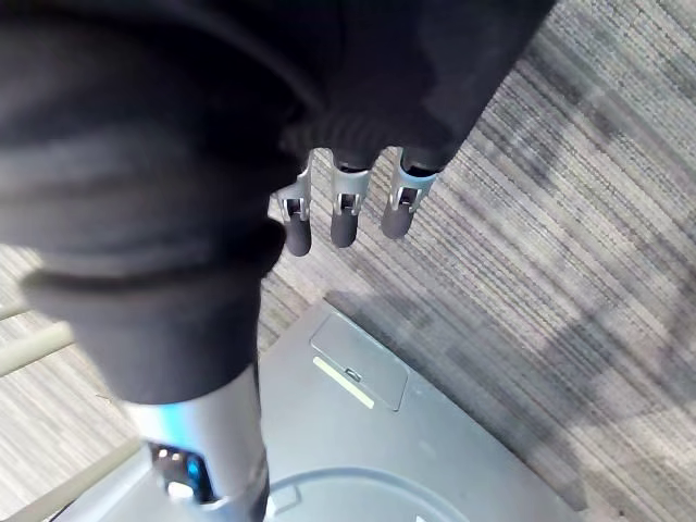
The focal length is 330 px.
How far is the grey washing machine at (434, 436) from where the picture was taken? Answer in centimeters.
Its depth is about 47.8 centimeters.
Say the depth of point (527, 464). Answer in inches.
21.9 inches from the camera.
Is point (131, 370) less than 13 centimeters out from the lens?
yes
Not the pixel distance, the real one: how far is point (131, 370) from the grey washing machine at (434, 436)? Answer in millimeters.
I get 508 millimeters.
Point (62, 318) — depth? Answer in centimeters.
4.8 centimeters or so.
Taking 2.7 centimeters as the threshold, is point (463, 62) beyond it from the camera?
yes
